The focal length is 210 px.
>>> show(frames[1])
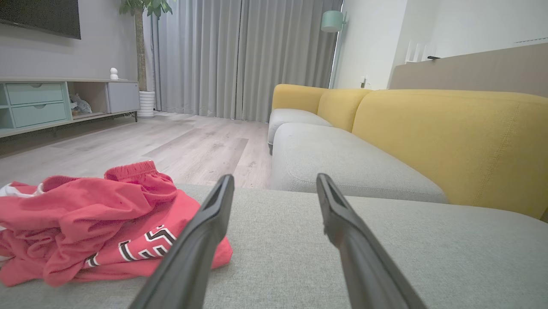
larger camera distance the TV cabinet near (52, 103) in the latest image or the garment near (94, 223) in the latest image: TV cabinet
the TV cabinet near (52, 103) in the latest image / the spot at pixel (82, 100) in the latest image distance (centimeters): 65
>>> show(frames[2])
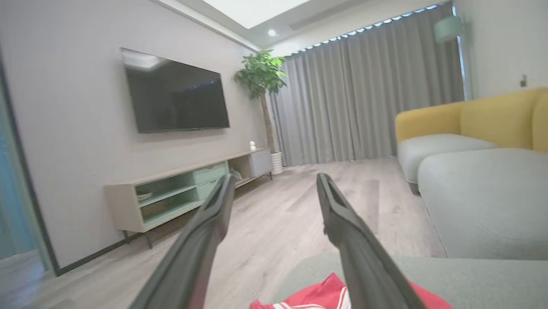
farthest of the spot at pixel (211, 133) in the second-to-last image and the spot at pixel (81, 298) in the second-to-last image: spot at pixel (211, 133) in the second-to-last image
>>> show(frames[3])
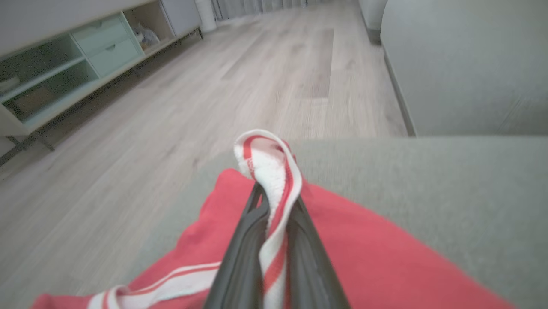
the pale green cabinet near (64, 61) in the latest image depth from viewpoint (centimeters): 129
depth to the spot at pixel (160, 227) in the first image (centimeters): 23
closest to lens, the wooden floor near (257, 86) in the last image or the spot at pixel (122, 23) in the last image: wooden floor near (257, 86) in the last image
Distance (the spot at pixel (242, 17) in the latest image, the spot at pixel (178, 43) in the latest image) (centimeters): 111
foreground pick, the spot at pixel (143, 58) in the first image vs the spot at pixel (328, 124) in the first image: spot at pixel (328, 124) in the first image
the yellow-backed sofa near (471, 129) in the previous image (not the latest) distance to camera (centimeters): 191
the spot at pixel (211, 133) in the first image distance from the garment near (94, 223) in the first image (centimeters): 238
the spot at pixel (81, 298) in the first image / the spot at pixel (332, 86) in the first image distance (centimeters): 365
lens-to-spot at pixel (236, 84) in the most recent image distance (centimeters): 131
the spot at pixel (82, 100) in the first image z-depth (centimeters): 208
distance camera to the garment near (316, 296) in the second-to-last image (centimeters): 34
